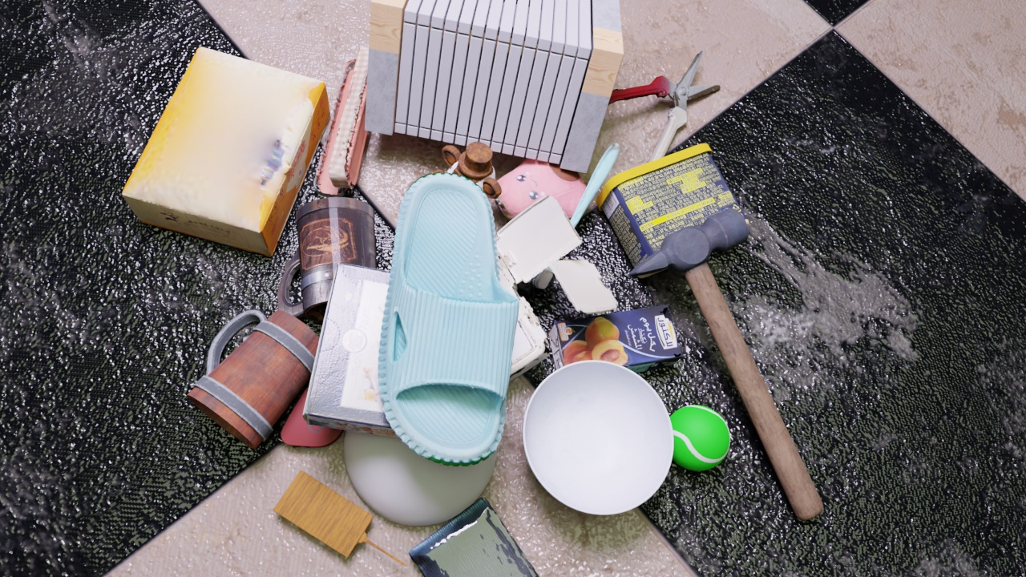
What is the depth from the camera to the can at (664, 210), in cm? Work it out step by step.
Edges: (617, 239), (729, 186)
Actual span across the view ≈ 13.9 cm
Span in the image = √((729 - 617)² + (239 - 186)²) = 124 px
Focal length ≈ 740 px
Depth = focal length × actual span / span in the image = 740 × 13.9 / 124 = 83.0 cm
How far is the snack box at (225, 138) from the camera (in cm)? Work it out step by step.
Edges: (265, 64), (194, 236)
Actual span across the view ≈ 19.7 cm
Span in the image = √((265 - 194)² + (236 - 64)²) = 186 px
Depth = focal length × actual span / span in the image = 740 × 19.7 / 186 = 78.4 cm
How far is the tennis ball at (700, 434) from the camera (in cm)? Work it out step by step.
Edges: (700, 405), (700, 471)
Actual span across the view ≈ 6.6 cm
Span in the image = 471 - 405 = 66 px
Depth = focal length × actual span / span in the image = 740 × 6.6 / 66 = 74.0 cm
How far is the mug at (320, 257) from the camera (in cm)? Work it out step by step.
Edges: (322, 197), (321, 319)
Actual span across the view ≈ 12.5 cm
Span in the image = √((322 - 321)² + (319 - 197)²) = 122 px
Depth = focal length × actual span / span in the image = 740 × 12.5 / 122 = 75.8 cm
